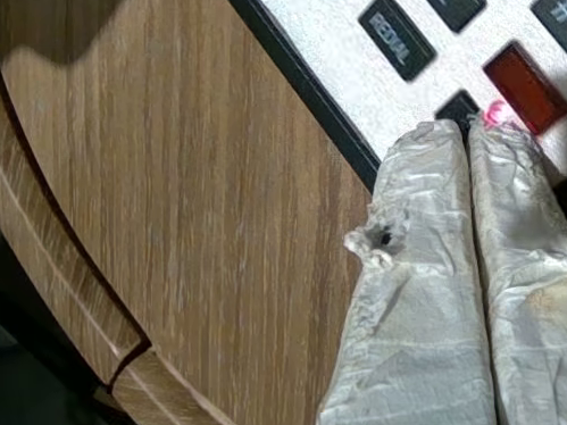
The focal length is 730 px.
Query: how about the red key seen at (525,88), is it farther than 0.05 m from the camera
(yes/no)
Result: yes
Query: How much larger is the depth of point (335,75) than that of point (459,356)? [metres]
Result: The gap is 0.062 m.
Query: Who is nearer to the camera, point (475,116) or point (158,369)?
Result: Point (475,116) sits closer.
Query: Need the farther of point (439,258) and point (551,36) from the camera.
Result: Point (551,36) is further.
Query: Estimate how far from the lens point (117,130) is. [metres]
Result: 0.217 m or so.
